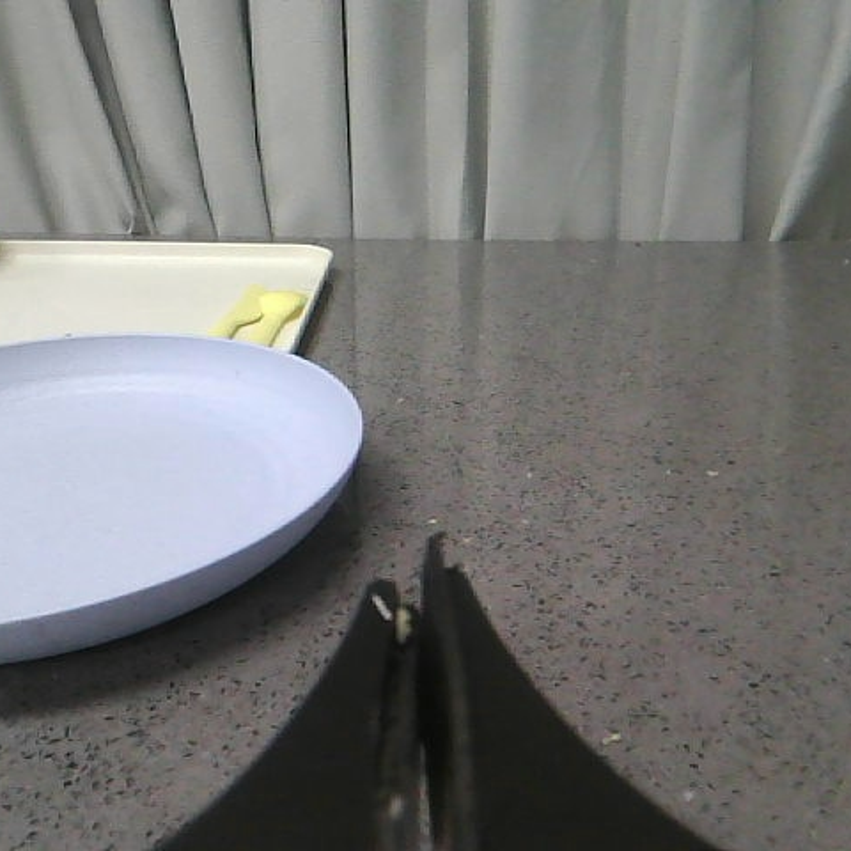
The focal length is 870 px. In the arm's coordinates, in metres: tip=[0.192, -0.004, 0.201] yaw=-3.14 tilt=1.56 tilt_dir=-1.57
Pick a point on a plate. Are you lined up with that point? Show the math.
Plate: pixel (54, 488)
Spot straight below the gripper: below the picture
Offset right in the picture: about -0.145 m
Offset up in the picture: about 0.211 m
Picture right, in the arm's axes = (cos(yaw), sin(yaw)) = (cos(-3.14), sin(-3.14)) = (-1.000, -0.002)
Picture up, in the arm's axes = (-sin(yaw), cos(yaw)) = (0.002, -1.000)
Move = offset right * picture right + offset up * picture up = -0.145 * (-1.000, -0.002) + 0.211 * (0.002, -1.000) = (0.145, -0.211) m
Goal = tip + move = (0.192, -0.004) + (0.145, -0.211) = (0.337, -0.215) m
Length of the move = sqrt(0.145^2 + (-0.211)^2) = 0.256 m
Lined up (within 0.02 m)? 0.256 >= 0.02, so no
